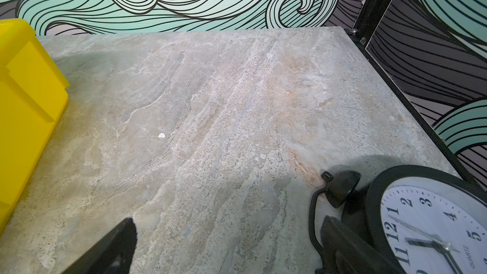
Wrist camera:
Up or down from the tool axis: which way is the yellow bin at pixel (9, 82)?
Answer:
Up
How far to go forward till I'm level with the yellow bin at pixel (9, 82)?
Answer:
0.113m
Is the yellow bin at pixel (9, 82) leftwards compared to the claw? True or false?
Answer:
True
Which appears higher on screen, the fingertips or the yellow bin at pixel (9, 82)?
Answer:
The yellow bin at pixel (9, 82)
